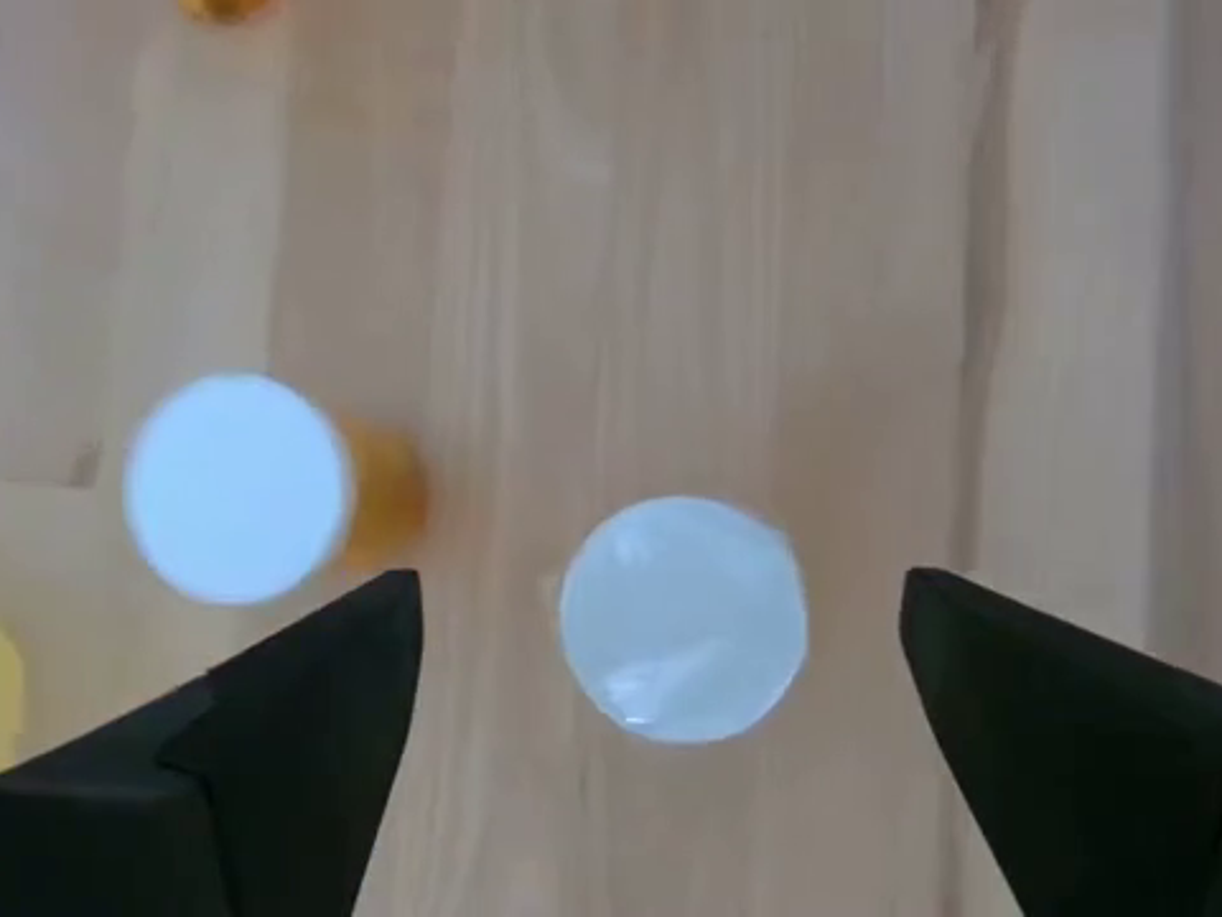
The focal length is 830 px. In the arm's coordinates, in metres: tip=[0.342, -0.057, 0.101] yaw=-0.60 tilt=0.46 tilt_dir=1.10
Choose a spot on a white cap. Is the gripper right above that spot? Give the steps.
White cap: at (238, 482)
Where the gripper would land: (663, 595)
Error right in the image ≈ -0.082 m
Error up in the image ≈ 0.021 m
Image right, in the arm's axes = (cos(yaw), sin(yaw)) = (cos(-0.60), sin(-0.60)) = (0.825, -0.565)
Image up, in the arm's axes = (-sin(yaw), cos(yaw)) = (0.565, 0.825)
Move = error right * image right + error up * image up = -0.082 * (0.825, -0.565) + 0.021 * (0.565, 0.825) = (-0.056, 0.064) m
New position = tip + move = (0.342, -0.057) + (-0.056, 0.064) = (0.286, 0.007) m
Distance to move = sqrt((-0.056)^2 + 0.064^2) = 0.085 m
Lined up (within 0.02 m)? 0.085 >= 0.02, so no
